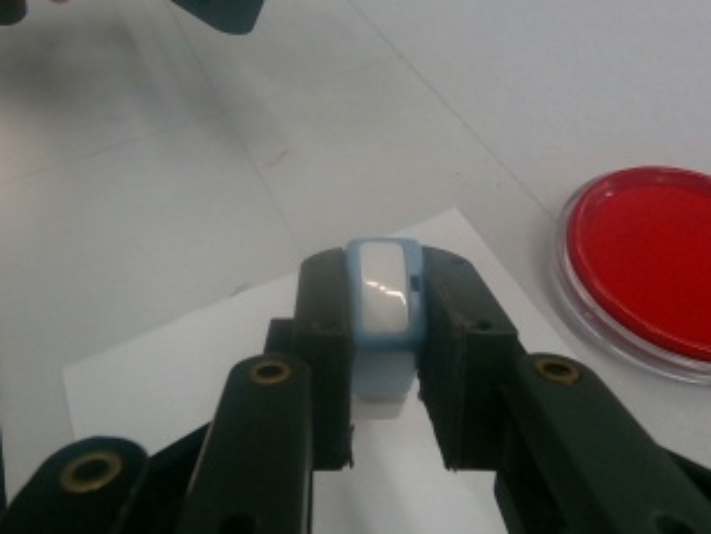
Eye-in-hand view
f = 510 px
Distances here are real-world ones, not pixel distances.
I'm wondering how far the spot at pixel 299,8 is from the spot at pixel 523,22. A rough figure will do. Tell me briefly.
Estimated: 121mm.
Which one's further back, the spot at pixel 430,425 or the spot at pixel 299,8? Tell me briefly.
The more distant is the spot at pixel 299,8.
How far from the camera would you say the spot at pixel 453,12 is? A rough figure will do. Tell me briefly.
The camera is 273mm from the spot at pixel 453,12.
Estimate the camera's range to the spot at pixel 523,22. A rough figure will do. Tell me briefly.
About 268mm.
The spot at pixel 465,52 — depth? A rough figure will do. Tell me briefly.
About 253mm.
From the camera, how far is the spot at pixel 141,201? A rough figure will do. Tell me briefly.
200mm from the camera.
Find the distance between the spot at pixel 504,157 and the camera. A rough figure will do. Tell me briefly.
Estimated at 212mm.
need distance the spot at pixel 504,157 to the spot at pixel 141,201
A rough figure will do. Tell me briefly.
They're about 150mm apart.
